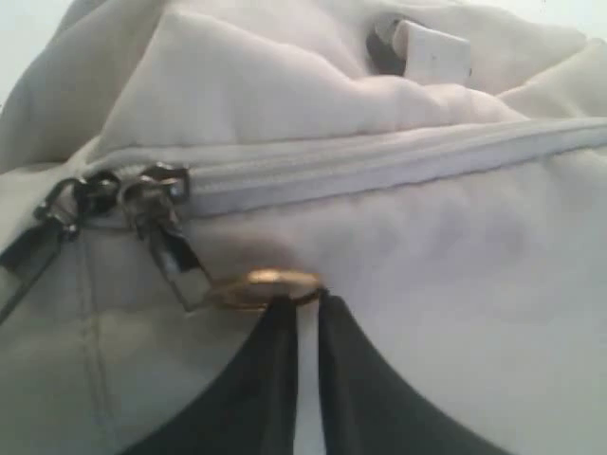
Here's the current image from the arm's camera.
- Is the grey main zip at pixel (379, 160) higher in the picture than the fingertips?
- yes
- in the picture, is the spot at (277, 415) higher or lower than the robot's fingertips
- lower
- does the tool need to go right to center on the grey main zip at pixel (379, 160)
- yes
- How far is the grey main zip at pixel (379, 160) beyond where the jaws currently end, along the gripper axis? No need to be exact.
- 2 centimetres
